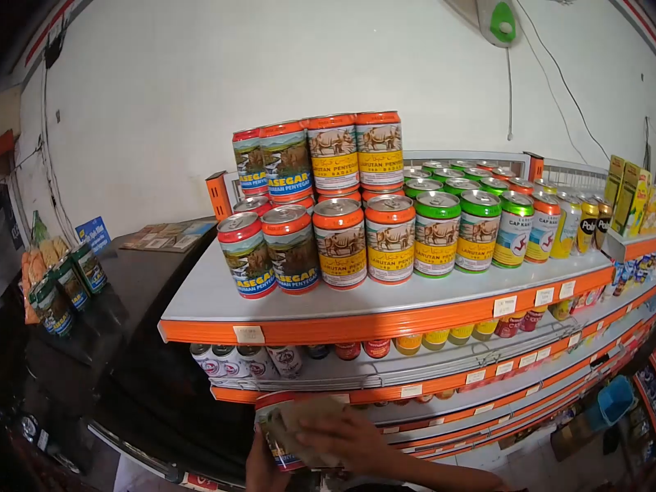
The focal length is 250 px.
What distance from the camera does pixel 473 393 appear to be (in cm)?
53.0

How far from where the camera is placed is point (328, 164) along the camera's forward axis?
32.2 cm

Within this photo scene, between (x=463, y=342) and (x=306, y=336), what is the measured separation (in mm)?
332

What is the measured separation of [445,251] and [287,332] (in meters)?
0.236

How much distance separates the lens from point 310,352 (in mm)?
467

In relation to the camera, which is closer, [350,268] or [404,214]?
[404,214]

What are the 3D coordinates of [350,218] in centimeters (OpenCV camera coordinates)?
(2.6, -3.2, 29.9)

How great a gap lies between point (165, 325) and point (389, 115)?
0.463m

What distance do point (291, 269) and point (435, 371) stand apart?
33.4 centimetres

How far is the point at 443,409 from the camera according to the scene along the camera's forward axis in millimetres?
529

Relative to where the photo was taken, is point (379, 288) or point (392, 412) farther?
point (392, 412)

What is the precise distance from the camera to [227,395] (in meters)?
0.432

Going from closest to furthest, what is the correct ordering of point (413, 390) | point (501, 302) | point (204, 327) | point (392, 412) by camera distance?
point (501, 302), point (204, 327), point (413, 390), point (392, 412)

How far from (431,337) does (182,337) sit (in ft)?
1.444

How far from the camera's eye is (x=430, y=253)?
31.4cm

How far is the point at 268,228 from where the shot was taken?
1.006 ft

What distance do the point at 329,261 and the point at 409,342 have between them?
0.784 ft

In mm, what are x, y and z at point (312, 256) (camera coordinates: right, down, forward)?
(-20, 14, 333)

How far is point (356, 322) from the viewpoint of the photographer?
31.0 cm

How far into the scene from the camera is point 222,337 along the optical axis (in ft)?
1.067

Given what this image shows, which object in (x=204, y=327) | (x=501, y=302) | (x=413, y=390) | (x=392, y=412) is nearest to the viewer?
(x=501, y=302)

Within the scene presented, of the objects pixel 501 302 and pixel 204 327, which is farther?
pixel 204 327

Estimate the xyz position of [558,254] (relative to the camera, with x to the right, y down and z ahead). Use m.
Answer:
(0.401, 0.012, 0.302)
